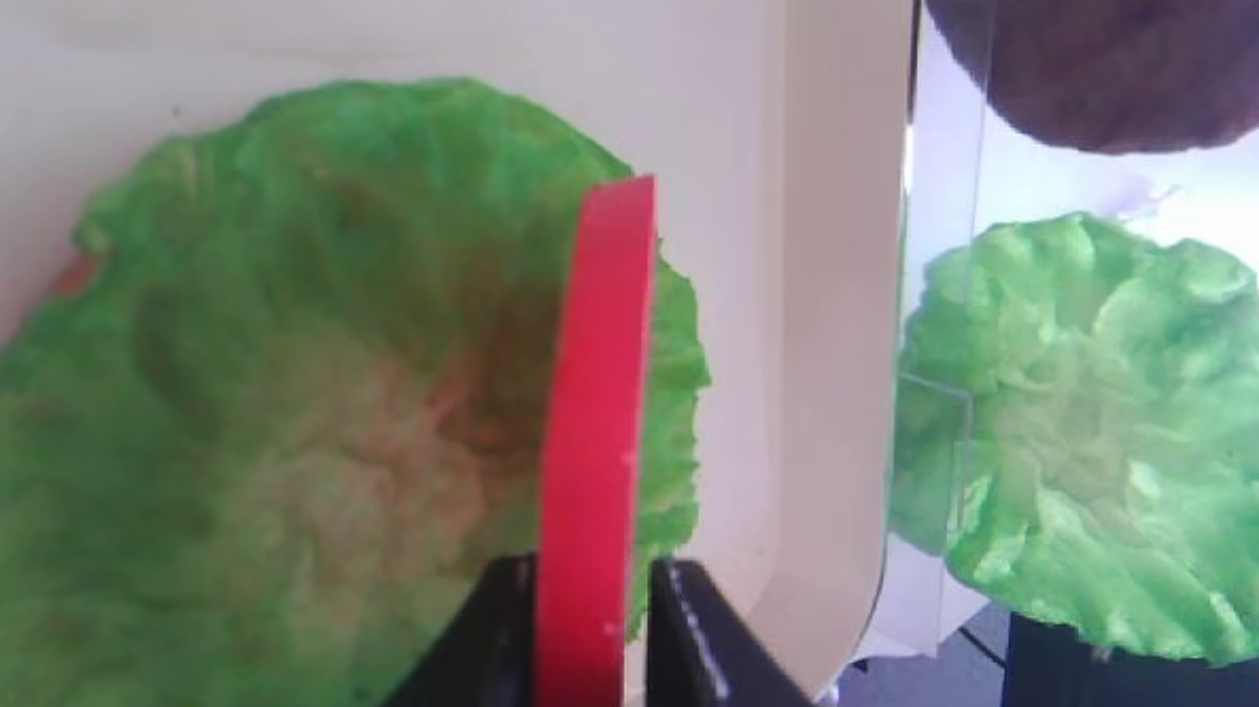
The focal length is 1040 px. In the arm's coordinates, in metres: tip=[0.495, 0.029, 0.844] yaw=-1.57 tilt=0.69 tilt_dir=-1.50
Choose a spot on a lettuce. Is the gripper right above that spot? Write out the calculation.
Lettuce: pixel (274, 514)
Spot straight below the gripper: (403, 475)
Error right in the image ≈ -0.020 m
Error up in the image ≈ 0.000 m
Image right, in the arm's axes = (cos(yaw), sin(yaw)) = (cos(-1.57), sin(-1.57)) = (0.001, -1.000)
Image up, in the arm's axes = (-sin(yaw), cos(yaw)) = (1.000, 0.001)
Move = error right × image right + error up × image up = -0.020 × (0.001, -1.000) + 0.000 × (1.000, 0.001) = (0.000, 0.020) m
Target = tip + move = (0.495, 0.029) + (0.000, 0.020) = (0.495, 0.049) m
Length of the move = √(0.000² + 0.020²) = 0.02000 m
Lined up (within 0.02 m)? 0.02000 ≥ 0.02, so no
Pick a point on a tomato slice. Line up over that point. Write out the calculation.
Tomato slice: pixel (595, 538)
Spot straight below the gripper: (403, 475)
Error right in the image ≈ -0.017 m (measured parallel to the ground, though from here the point appears right of the landing spot)
Error up in the image ≈ 0.021 m (measured parallel to the ground, though from here the point appears below the landing spot)
Image right, in the arm's axes = (cos(yaw), sin(yaw)) = (cos(-1.57), sin(-1.57)) = (0.001, -1.000)
Image up, in the arm's axes = (-sin(yaw), cos(yaw)) = (1.000, 0.001)
Move = error right × image right + error up × image up = -0.017 × (0.001, -1.000) + 0.021 × (1.000, 0.001) = (0.021, 0.017) m
Target = tip + move = (0.495, 0.029) + (0.021, 0.017) = (0.516, 0.046) m
Length of the move = √(0.021² + 0.017²) = 0.027 m
Lined up before the move (within 0.02 m)? 0.027 ≥ 0.02, so no
